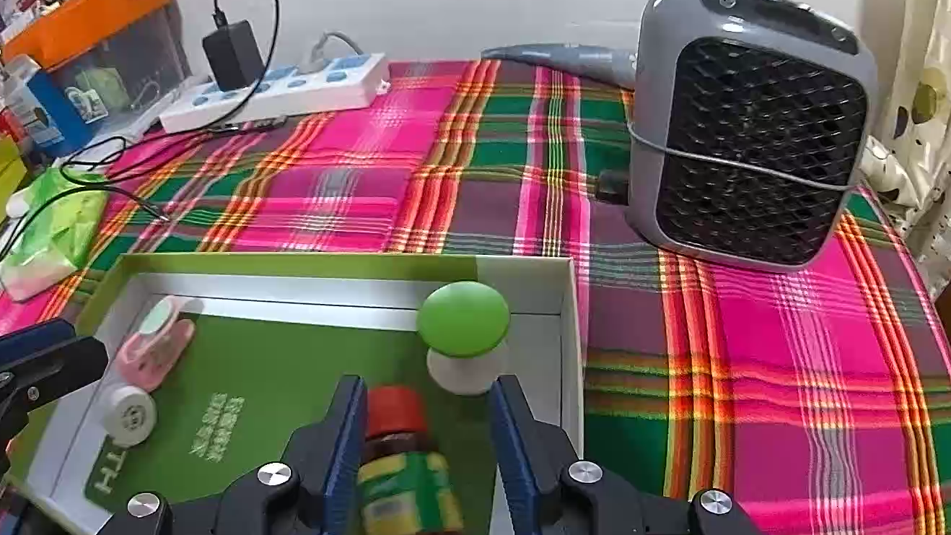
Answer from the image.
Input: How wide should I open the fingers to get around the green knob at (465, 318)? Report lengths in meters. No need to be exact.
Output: 0.03 m
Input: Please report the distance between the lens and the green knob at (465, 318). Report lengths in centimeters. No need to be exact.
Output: 16 cm
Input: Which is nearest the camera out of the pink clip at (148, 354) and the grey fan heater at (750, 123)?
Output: the grey fan heater
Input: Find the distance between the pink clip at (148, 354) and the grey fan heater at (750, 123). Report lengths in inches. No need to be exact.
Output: 11 in
